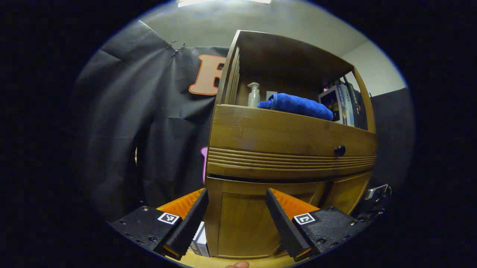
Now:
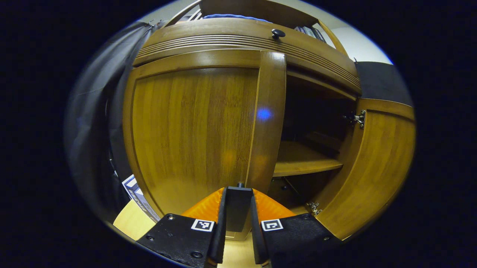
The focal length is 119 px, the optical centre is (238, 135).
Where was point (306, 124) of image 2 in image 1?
hidden
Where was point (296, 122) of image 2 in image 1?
hidden
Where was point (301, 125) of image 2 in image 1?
hidden
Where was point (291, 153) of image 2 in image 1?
hidden
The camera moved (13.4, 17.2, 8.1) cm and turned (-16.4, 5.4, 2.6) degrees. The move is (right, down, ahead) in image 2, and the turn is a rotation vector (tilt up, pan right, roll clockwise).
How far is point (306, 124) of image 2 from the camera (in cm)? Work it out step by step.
In image 1: hidden, so can't triangulate
Depth: about 47.8 cm
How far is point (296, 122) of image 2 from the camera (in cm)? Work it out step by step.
In image 1: hidden, so can't triangulate
Depth: about 50.9 cm
